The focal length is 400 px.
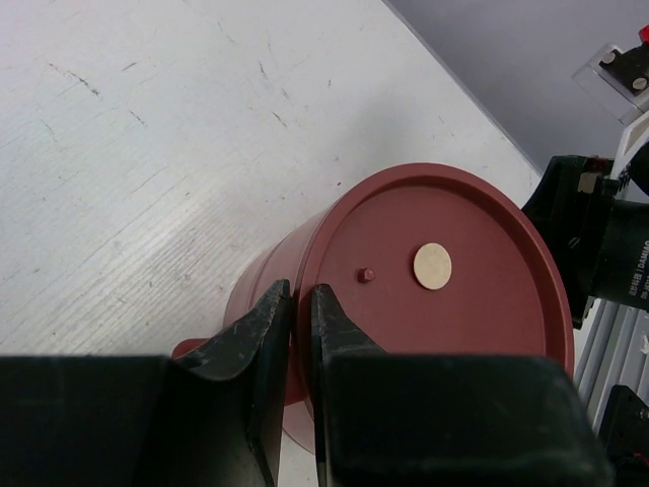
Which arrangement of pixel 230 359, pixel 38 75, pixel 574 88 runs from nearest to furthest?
pixel 230 359
pixel 38 75
pixel 574 88

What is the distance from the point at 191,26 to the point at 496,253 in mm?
273

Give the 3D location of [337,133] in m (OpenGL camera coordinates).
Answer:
(0.017, 0.095, -0.334)

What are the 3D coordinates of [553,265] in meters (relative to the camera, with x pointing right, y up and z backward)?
(0.111, -0.008, -0.185)

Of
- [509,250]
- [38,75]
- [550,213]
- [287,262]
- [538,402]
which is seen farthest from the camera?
[38,75]

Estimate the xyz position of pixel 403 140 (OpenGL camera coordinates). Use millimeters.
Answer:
(79, 97, -362)

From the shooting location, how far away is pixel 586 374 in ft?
1.300

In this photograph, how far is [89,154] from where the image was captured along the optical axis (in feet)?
0.826

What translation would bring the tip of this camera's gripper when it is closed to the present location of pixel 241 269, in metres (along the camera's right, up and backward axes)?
(-0.047, 0.002, -0.127)

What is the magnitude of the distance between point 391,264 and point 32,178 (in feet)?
0.717

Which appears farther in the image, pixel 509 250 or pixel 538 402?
pixel 509 250

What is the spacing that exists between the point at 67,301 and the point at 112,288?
2.4cm

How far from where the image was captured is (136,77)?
275 millimetres

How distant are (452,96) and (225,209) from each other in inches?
10.54

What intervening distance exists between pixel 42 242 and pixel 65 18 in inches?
6.07

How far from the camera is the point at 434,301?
174 millimetres

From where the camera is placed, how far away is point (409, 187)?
0.177 m

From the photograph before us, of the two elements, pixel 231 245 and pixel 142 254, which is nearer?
pixel 142 254

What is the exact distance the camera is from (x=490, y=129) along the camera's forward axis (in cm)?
41.4

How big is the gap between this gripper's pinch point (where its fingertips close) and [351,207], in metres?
0.038

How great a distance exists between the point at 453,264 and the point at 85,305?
0.680ft

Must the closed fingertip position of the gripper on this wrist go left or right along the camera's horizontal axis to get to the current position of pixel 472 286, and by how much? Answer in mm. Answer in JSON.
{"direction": "right", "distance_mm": 76}

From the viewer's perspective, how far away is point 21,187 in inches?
9.16

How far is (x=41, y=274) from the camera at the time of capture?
8.96 inches

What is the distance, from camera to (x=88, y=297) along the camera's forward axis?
23.5 centimetres

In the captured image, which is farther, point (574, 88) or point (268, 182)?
point (574, 88)

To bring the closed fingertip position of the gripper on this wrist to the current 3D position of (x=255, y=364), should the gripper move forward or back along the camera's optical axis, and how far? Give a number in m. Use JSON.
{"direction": "back", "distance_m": 0.075}
